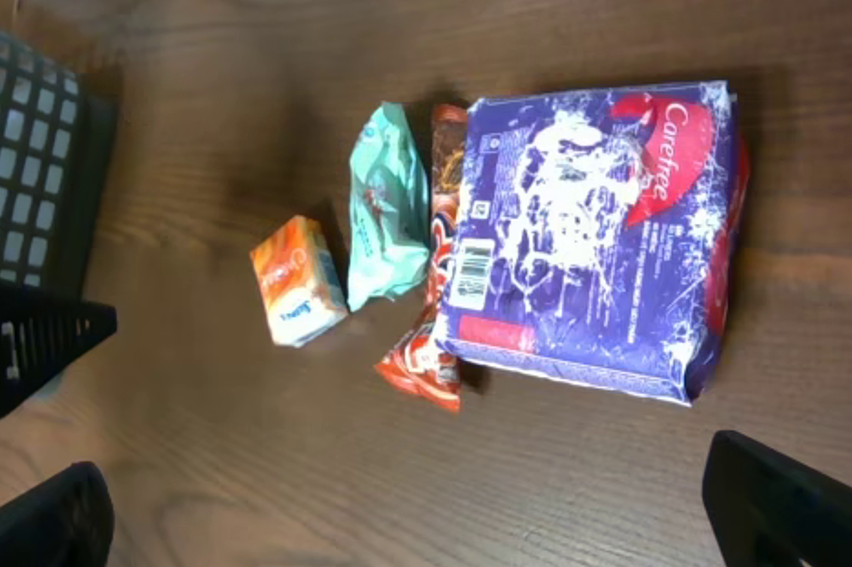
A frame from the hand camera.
Relative to the gripper, where exactly is the purple box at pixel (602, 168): left/right, above/below, ahead/behind in centimetres?
That's 8.6cm right, 1.3cm up and 16.7cm forward.
distance left right from fingers to the orange Kleenex pack in centimetres?
5.3cm left, more or less.
How far off are the gripper fingertips from the green packet in centimetres?
26.7cm in a straight line.
How far does the TCP still need to travel forward to reach the level of the orange Kleenex pack in centimetres?
Looks like 25.8cm.
